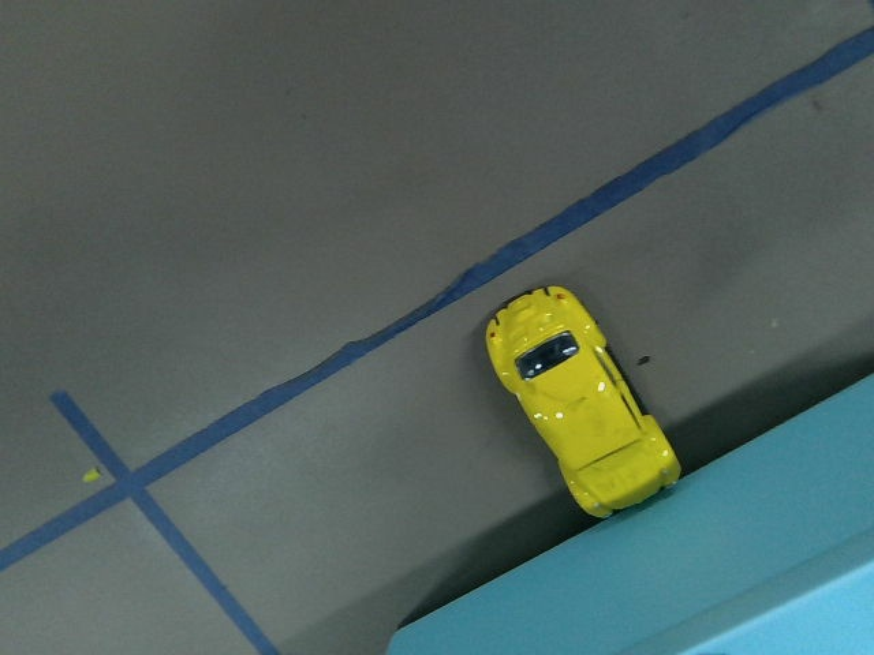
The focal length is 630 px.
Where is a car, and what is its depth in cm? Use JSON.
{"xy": [551, 358], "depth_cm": 24.7}
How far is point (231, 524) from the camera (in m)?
0.321
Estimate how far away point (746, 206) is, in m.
0.251
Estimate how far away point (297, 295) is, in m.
0.281
